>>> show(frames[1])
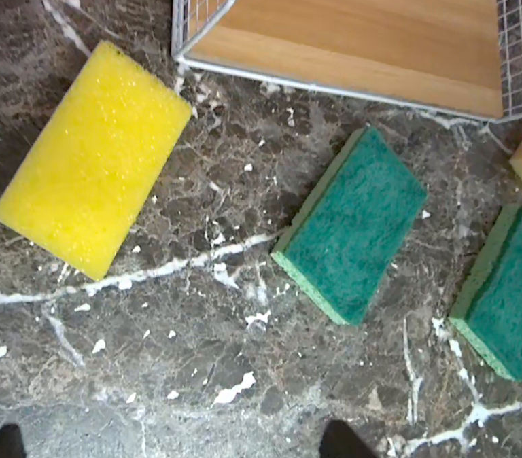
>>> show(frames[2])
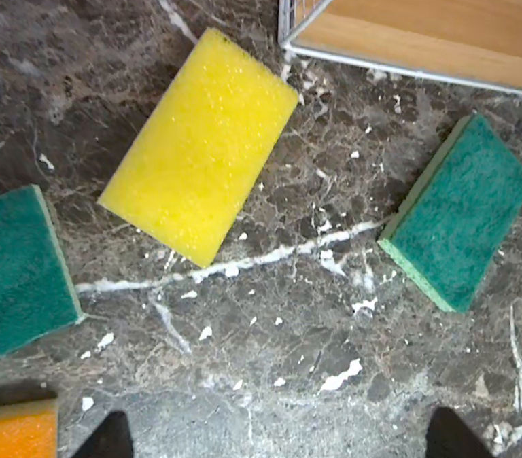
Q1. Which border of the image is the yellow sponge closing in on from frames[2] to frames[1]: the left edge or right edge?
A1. Left edge.

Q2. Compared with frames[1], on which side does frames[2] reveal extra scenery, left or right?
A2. Left.

